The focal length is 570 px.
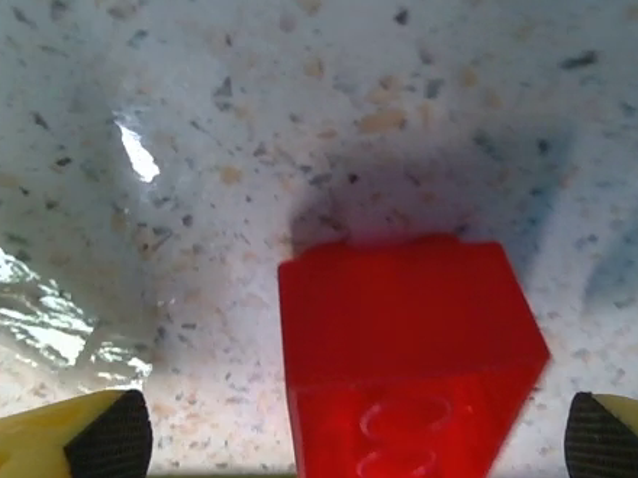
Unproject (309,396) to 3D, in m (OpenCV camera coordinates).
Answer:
(-0.001, 0.019, 0.069)

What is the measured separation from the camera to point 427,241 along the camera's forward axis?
8.2cm

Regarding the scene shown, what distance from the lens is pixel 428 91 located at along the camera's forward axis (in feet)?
0.212

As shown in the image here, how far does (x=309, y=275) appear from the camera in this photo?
76 mm

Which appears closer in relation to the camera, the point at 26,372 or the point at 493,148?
the point at 493,148

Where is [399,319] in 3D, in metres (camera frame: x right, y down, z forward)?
(0.010, 0.010, 0.070)

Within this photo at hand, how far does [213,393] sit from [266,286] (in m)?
0.033

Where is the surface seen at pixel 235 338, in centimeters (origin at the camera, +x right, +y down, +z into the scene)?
(-1.4, 1.7, 9.7)

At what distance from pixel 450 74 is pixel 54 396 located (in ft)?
0.288

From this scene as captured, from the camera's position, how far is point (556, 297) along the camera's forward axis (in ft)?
0.326

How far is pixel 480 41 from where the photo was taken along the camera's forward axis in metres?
0.060

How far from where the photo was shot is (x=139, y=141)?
6.6 cm

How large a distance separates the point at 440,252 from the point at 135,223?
42 mm

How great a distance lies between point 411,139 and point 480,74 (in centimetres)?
1.1

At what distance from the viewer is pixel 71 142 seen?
65 mm

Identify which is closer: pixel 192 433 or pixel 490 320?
pixel 490 320

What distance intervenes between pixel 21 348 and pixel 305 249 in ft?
0.160

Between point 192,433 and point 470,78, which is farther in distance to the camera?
point 192,433

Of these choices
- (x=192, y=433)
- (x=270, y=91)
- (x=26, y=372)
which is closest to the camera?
(x=270, y=91)

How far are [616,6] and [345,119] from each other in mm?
33

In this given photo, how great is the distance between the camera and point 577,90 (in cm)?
6.7

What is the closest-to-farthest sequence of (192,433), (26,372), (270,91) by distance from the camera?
(270,91) < (26,372) < (192,433)

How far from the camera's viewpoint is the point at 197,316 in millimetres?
91
